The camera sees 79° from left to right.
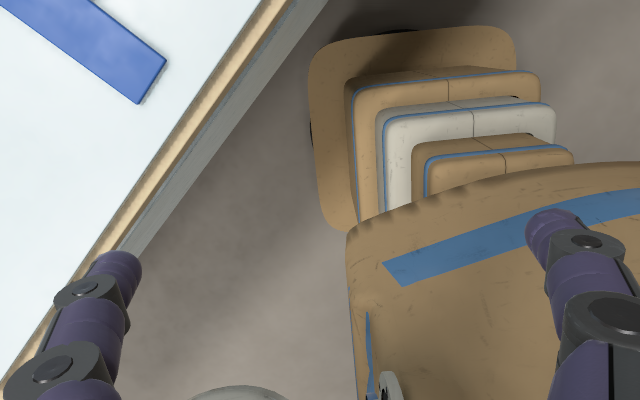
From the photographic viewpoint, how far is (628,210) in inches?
10.22

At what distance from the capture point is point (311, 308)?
1.418 metres

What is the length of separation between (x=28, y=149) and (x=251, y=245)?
3.200 feet

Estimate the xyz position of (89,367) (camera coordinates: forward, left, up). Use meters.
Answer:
(0.081, 0.048, -0.035)

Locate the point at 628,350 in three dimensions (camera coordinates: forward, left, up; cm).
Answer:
(6.9, -5.5, -2.7)

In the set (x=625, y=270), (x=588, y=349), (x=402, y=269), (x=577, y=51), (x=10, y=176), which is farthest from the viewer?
(x=577, y=51)

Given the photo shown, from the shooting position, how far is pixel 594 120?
1176mm

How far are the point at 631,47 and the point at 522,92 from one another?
726 mm

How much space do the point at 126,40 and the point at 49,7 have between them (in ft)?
0.208

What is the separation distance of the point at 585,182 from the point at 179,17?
35.5 cm

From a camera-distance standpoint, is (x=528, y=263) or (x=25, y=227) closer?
(x=528, y=263)

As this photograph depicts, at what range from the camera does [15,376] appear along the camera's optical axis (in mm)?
80

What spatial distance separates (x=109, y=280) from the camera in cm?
11.5

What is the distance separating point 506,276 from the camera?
0.245m

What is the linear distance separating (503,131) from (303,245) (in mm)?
855

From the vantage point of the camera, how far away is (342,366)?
152.0cm

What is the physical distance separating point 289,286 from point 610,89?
1.175m

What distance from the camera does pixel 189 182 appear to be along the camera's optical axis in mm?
813

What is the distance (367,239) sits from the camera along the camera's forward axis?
33.4cm

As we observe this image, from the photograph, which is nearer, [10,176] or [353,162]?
[10,176]

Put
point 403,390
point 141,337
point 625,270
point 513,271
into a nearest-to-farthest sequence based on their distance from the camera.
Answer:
point 625,270 < point 403,390 < point 513,271 < point 141,337

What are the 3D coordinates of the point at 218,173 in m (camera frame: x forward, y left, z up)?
(1.227, 0.320, 0.084)

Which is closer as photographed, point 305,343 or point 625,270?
point 625,270
